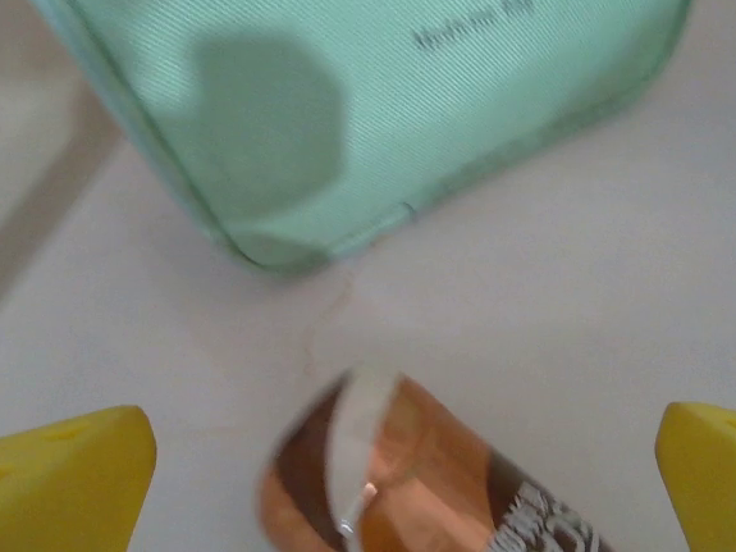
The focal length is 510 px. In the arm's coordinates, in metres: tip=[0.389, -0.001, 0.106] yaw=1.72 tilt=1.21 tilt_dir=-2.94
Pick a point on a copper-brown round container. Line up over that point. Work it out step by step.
Copper-brown round container: at (406, 469)
Spot straight below the gripper: (422, 485)
Error right in the image ≈ -0.003 m
Error up in the image ≈ 0.005 m
Image right, in the arm's axes = (cos(yaw), sin(yaw)) = (cos(1.72), sin(1.72)) = (-0.149, 0.989)
Image up, in the arm's axes = (-sin(yaw), cos(yaw)) = (-0.989, -0.149)
Move = error right * image right + error up * image up = -0.003 * (-0.149, 0.989) + 0.005 * (-0.989, -0.149) = (-0.004, -0.004) m
New position = tip + move = (0.389, -0.001) + (-0.004, -0.004) = (0.385, -0.005) m
Distance to move = sqrt((-0.004)^2 + (-0.004)^2) = 0.006 m
Lined up already (within 0.02 m)? 0.006 < 0.02, so yes
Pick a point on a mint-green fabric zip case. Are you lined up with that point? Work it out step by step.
Mint-green fabric zip case: at (369, 78)
Spot straight below the gripper: (422, 485)
Error right in the image ≈ -0.010 m
Error up in the image ≈ 0.133 m
Image right, in the arm's axes = (cos(yaw), sin(yaw)) = (cos(1.72), sin(1.72)) = (-0.149, 0.989)
Image up, in the arm's axes = (-sin(yaw), cos(yaw)) = (-0.989, -0.149)
Move = error right * image right + error up * image up = -0.010 * (-0.149, 0.989) + 0.133 * (-0.989, -0.149) = (-0.130, -0.030) m
New position = tip + move = (0.389, -0.001) + (-0.130, -0.030) = (0.259, -0.031) m
Distance to move = sqrt((-0.130)^2 + (-0.030)^2) = 0.133 m
Lined up (within 0.02 m)? 0.133 >= 0.02, so no
